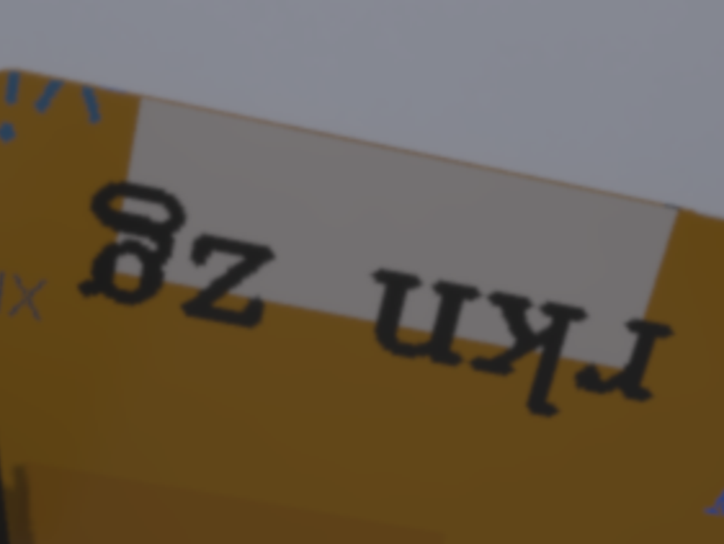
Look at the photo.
What's the camera's distance to the spot at 243,202 (inches)? Number only.
Answer:
3.4
What is the Euclidean distance between the card near 447,431 and the spot at 243,202 (inches)? Number only.
Answer:
1.0
Estimate the distance between the camera and the spot at 315,328. Give it in inches. Number only.
Answer:
3.6
